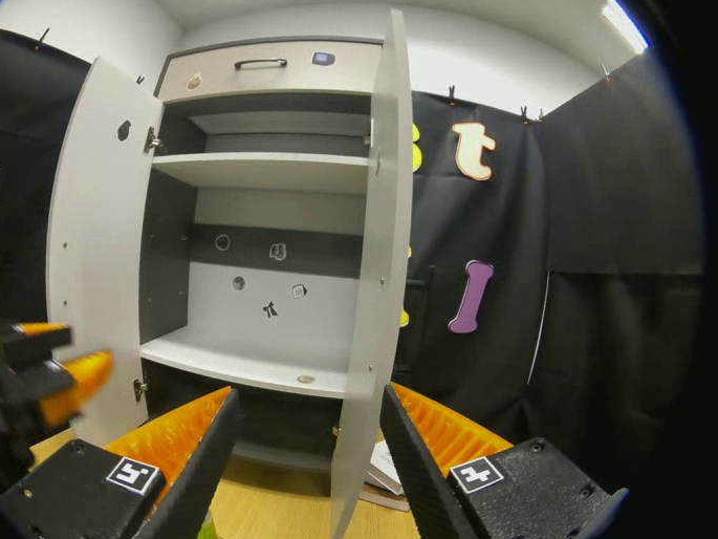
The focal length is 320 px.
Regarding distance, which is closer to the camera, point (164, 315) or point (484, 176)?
point (164, 315)

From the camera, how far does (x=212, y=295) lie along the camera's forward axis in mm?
783

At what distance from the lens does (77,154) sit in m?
0.305

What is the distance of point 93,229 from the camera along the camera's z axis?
389 mm

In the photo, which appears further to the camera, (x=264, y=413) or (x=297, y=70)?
(x=264, y=413)

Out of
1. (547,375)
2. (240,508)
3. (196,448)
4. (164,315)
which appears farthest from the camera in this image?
(547,375)

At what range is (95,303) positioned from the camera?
0.408 m

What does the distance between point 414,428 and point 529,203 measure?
3.992ft

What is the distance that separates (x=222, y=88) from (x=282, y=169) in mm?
253

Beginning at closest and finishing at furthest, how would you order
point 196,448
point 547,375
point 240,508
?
point 196,448, point 240,508, point 547,375

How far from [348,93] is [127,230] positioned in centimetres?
52.3

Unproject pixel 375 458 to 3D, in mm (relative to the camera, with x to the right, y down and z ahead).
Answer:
(60, 475, 587)

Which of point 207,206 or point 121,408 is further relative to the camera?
point 207,206

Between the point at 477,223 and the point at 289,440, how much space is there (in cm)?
96.0

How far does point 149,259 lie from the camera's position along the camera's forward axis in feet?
1.887

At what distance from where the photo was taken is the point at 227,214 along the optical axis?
769 millimetres

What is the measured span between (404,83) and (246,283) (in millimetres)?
673

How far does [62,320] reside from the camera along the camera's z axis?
319mm

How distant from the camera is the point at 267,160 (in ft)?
1.675

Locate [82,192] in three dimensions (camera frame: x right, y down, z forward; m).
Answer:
(-0.434, -0.153, 0.343)

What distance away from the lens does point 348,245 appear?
2.567ft

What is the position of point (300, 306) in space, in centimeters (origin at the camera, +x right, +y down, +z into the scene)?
(-14.7, 10.6, 79.1)

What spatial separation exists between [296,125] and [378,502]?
3.376ft
